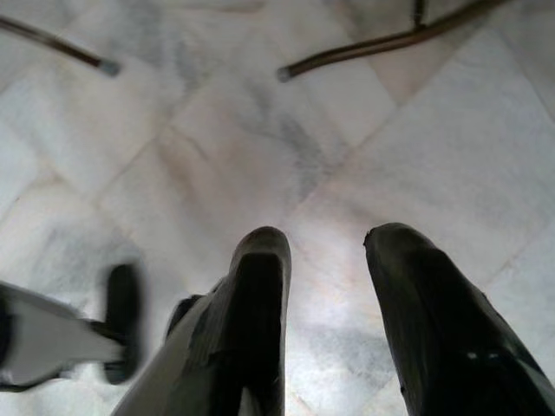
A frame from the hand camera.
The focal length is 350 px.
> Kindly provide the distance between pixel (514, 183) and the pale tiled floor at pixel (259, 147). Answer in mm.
Best guess: 474 millimetres.
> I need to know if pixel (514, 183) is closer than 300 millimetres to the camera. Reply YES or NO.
NO
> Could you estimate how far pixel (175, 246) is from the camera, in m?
Its depth is about 0.652 metres.
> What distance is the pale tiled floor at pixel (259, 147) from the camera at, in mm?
Close to 656 millimetres.
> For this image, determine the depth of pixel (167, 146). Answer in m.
Estimated at 0.662 metres.
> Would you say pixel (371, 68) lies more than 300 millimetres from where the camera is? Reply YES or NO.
YES
